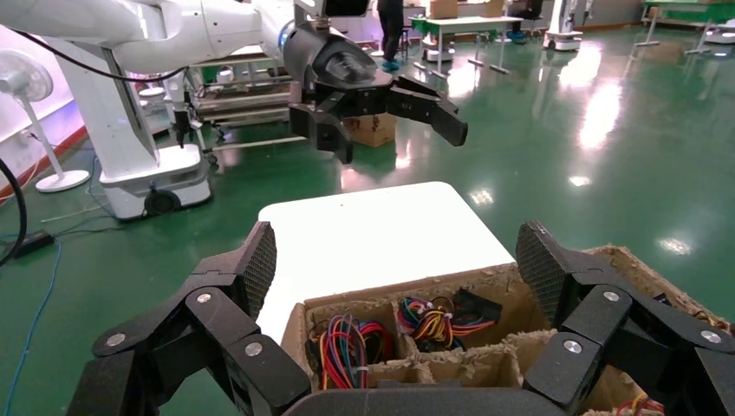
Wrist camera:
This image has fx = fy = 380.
I want the one farther from the camera, the spot at pixel (285, 217) or the spot at pixel (473, 144).
Options: the spot at pixel (285, 217) | the spot at pixel (473, 144)
the spot at pixel (473, 144)
Distance from camera: which is greater, the spot at pixel (193, 102) or the spot at pixel (673, 120)?
Options: the spot at pixel (673, 120) | the spot at pixel (193, 102)
the spot at pixel (673, 120)
Can you estimate how far the spot at pixel (501, 183) is from the spot at pixel (289, 157)?
Options: 161 cm | 237 cm
161 cm
the spot at pixel (501, 183) or the spot at pixel (289, 157) nearer to camera
Options: the spot at pixel (501, 183) | the spot at pixel (289, 157)
the spot at pixel (501, 183)
So how far away from us is the spot at pixel (353, 243) in this picture?
Options: 144 cm | 60 cm | 93 cm | 224 cm
93 cm
